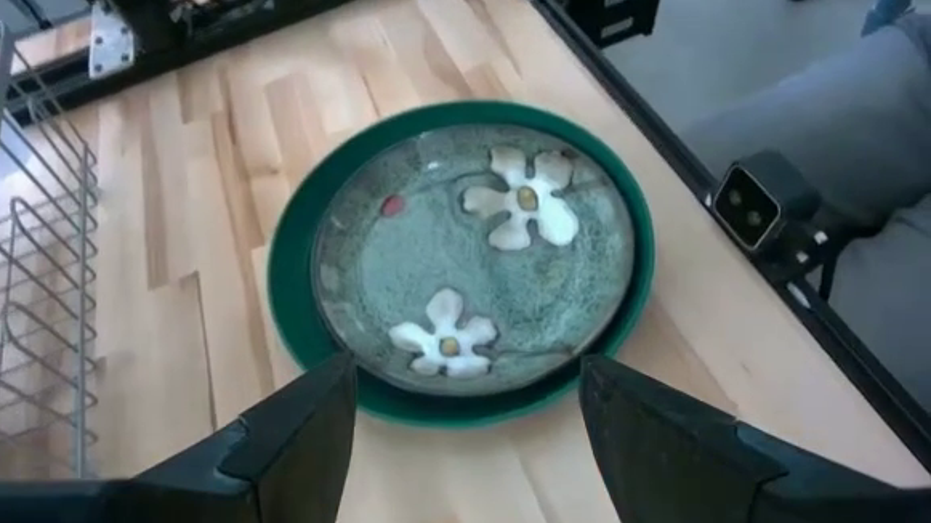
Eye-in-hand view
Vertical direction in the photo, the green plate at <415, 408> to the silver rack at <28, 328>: up.
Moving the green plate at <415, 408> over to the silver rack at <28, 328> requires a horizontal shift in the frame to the left.
